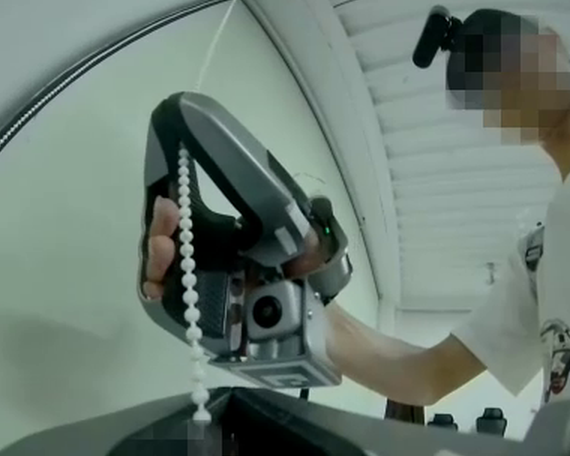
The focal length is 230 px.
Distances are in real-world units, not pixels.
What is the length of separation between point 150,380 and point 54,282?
16.4cm

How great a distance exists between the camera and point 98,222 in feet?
0.651

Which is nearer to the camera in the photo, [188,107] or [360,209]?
[188,107]

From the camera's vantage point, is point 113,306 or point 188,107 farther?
point 113,306

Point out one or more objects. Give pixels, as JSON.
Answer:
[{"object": "vertical bead chain", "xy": [191, 275]}]

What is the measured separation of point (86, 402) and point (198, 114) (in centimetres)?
27.8

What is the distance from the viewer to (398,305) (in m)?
3.316

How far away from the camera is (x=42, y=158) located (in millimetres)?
153

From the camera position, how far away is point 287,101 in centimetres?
88.0

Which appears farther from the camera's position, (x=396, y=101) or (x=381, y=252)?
(x=381, y=252)

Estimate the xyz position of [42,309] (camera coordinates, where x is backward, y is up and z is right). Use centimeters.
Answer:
(-12.4, -6.4, -22.0)

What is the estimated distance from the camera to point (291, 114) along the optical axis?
2.916 ft

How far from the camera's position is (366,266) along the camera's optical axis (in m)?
2.069

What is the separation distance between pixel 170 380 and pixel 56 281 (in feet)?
0.625

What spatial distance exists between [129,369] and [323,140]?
4.298ft

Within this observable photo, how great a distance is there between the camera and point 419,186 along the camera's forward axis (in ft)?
6.092

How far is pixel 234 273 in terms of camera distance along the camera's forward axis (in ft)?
0.473

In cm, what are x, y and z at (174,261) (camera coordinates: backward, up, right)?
(-10.5, -1.6, -5.6)
